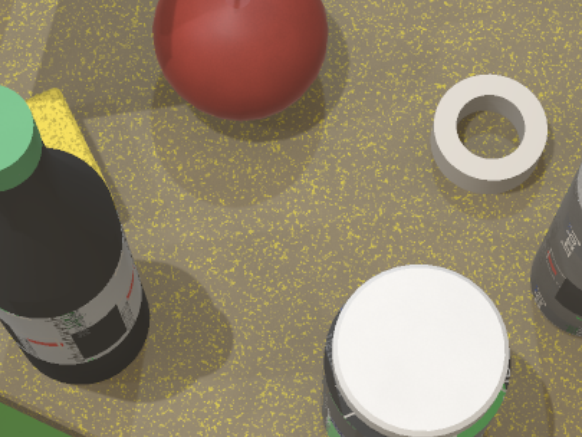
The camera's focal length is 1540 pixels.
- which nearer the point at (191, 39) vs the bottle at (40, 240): bottle at (40, 240)
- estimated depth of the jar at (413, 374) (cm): 58.4
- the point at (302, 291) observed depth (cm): 70.5
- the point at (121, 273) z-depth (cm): 60.1
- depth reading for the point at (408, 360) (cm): 58.6
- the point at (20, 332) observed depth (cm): 61.4
